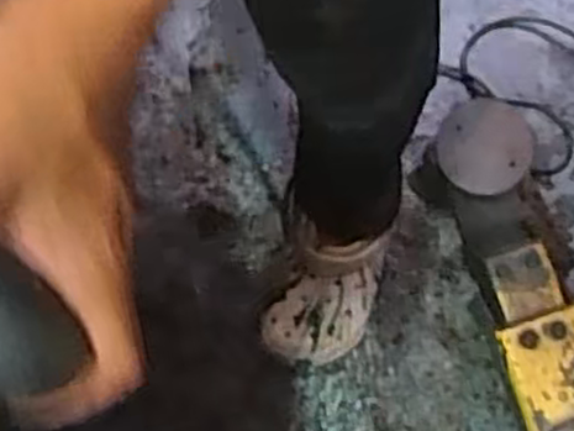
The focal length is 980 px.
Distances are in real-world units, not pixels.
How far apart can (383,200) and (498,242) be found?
5.63 inches

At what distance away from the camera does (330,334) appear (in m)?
1.154

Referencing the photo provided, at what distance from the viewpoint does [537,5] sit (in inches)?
49.93

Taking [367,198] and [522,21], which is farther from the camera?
[522,21]

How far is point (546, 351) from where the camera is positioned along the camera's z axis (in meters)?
1.051

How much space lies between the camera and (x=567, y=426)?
1.028m

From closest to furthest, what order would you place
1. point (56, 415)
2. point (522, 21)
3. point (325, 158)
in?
point (56, 415) < point (325, 158) < point (522, 21)

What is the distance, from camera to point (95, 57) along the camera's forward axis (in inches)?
12.14

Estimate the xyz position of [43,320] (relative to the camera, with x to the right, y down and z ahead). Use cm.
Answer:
(-7.7, 3.4, 32.4)

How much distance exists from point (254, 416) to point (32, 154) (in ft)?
2.944

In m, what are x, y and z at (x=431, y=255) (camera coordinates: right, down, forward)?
(0.179, 0.049, 1.205)

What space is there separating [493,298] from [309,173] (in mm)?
255

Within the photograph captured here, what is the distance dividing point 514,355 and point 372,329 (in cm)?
20.4

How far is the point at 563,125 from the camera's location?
1.209m

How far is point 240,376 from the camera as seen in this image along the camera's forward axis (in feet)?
3.843

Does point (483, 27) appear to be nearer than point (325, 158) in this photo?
No

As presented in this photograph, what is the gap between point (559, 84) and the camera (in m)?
1.243

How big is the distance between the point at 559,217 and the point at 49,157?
1001 mm

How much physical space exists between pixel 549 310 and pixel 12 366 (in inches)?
33.06

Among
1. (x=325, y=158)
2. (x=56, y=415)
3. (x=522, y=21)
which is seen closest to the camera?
(x=56, y=415)

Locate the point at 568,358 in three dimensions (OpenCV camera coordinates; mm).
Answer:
(307, 157, 1043)

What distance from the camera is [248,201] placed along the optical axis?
1.217 meters
